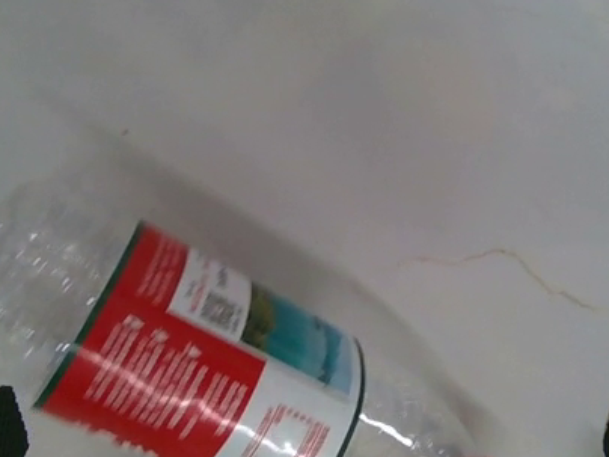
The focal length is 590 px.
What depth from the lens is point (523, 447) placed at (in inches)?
11.61

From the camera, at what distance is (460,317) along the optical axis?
28.9 centimetres

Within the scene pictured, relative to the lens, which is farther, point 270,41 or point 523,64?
point 523,64

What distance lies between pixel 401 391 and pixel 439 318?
3.9 centimetres

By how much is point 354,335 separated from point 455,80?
0.144 meters

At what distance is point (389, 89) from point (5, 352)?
0.662 feet

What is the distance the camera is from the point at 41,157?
222mm

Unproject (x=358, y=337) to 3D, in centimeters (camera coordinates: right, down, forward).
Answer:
(2.4, 4.8, 26.6)

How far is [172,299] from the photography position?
0.581ft

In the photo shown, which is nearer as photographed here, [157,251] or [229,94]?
[157,251]

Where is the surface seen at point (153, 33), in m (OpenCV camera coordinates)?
(-0.064, -0.082, 0.245)

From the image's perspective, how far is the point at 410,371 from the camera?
0.274 meters

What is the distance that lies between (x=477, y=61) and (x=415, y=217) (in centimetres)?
9.9

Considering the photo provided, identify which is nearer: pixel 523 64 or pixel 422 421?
pixel 422 421

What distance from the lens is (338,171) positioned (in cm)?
27.2

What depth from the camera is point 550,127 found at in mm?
331

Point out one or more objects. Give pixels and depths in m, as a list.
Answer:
- red-label bottle (210, 370): 0.176 m

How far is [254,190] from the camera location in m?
0.255
